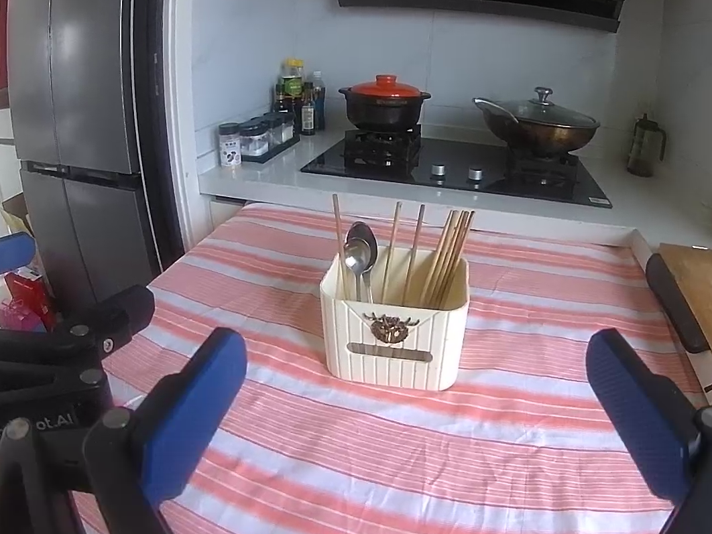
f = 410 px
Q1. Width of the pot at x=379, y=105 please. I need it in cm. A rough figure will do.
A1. roughly 22 centimetres

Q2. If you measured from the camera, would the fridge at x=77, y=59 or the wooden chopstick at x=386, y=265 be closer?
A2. The wooden chopstick is closer to the camera.

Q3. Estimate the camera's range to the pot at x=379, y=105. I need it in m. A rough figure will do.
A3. It's roughly 1.05 metres from the lens.

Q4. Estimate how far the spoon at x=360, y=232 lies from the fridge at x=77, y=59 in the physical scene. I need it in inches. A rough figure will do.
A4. roughly 41 inches

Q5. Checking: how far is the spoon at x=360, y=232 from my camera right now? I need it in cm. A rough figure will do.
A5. Maybe 52 centimetres.

